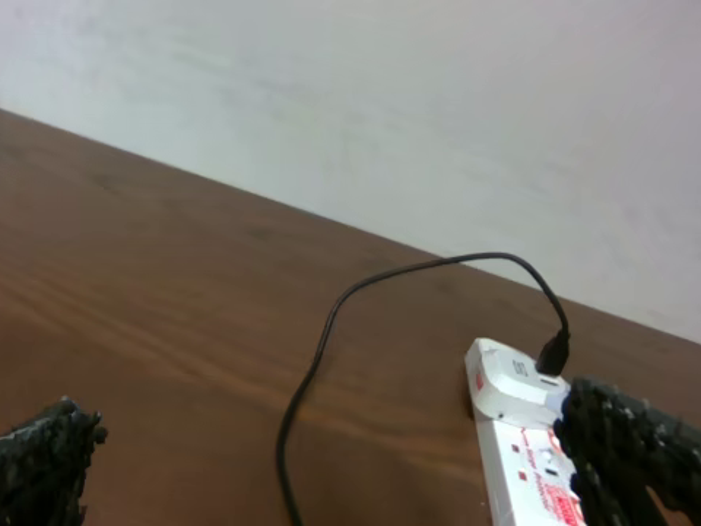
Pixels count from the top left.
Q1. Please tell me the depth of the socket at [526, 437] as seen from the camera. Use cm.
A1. Maybe 33.4 centimeters.

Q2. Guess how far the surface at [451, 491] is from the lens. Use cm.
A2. The camera is 30.8 centimeters from the surface at [451, 491].

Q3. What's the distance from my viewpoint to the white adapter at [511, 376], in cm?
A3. Roughly 33.9 centimeters.

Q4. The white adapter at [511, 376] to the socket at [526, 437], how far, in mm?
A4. My estimate is 42 millimeters.

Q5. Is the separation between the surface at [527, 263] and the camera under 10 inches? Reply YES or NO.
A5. NO

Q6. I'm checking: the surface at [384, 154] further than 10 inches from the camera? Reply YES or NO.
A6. YES

